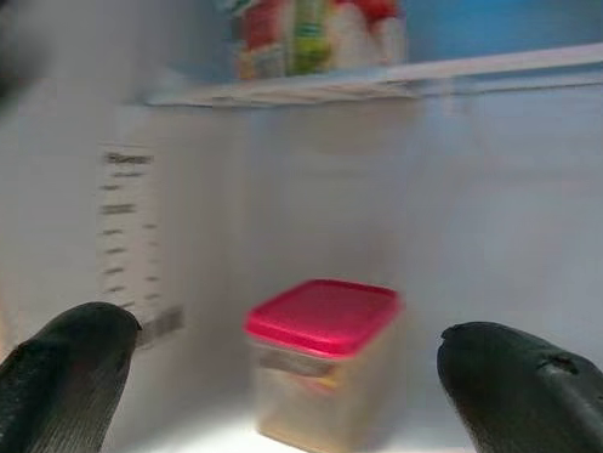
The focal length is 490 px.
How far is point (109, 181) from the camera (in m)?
0.25
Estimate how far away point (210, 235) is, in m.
0.32
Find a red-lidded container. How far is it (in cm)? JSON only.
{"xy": [325, 343], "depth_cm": 23.0}
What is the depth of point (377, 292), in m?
0.29
